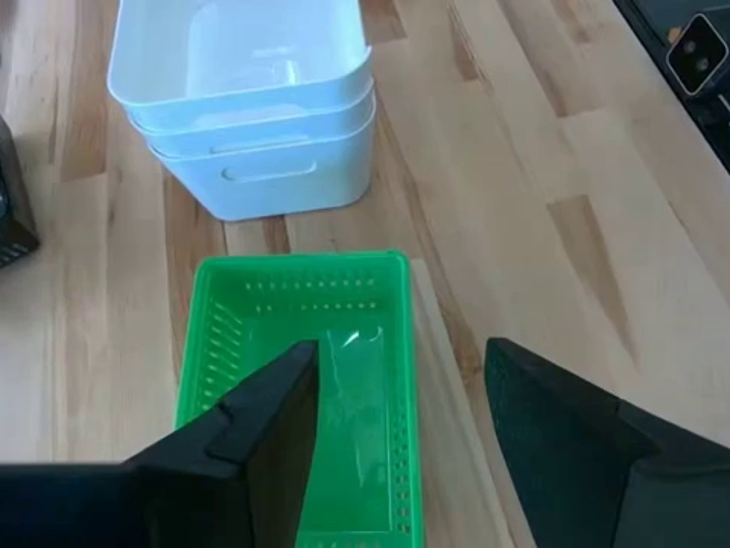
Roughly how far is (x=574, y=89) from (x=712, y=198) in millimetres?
130

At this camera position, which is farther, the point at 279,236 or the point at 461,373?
the point at 279,236

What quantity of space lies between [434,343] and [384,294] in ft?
0.161

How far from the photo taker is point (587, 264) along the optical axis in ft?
1.066

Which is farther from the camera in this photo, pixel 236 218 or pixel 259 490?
pixel 236 218

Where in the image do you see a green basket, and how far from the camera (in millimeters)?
(358, 393), 295 millimeters

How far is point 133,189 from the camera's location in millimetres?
374

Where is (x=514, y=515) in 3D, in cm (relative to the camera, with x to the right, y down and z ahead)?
(8.2, 13.2, 26.6)

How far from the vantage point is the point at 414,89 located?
398mm

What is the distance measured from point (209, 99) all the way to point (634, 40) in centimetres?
35.7

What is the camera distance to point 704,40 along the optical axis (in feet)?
1.126

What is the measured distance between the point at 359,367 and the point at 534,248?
14.2cm

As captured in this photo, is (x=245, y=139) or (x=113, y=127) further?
(x=113, y=127)

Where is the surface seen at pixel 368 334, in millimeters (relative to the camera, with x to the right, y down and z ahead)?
(2, 38, 309)

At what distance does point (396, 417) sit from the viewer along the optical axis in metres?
0.268

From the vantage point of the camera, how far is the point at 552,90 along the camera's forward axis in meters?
0.388

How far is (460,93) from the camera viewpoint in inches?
15.46

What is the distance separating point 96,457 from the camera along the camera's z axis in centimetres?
29.3
